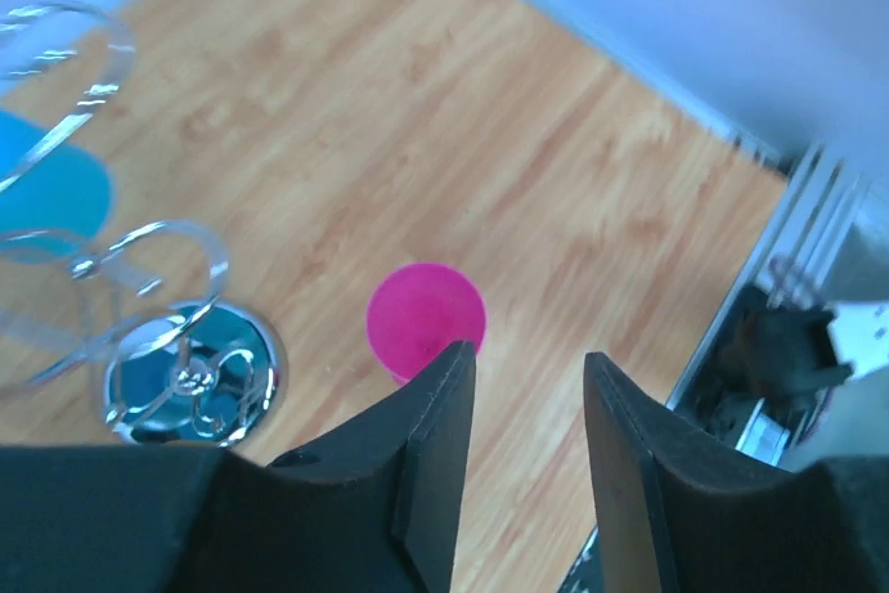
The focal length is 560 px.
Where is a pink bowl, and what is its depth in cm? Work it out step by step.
Pixel: (426, 306)
Endpoints: (368, 341), (478, 291)
Apparent span = √((478 - 368)² + (341 - 291)²) = 121 px
True span ≈ 8.1 cm
Depth = focal length × true span / apparent span = 560 × 8.1 / 121 = 37.5 cm
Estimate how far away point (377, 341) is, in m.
0.368
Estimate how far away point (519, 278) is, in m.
0.570
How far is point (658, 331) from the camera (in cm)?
58.1
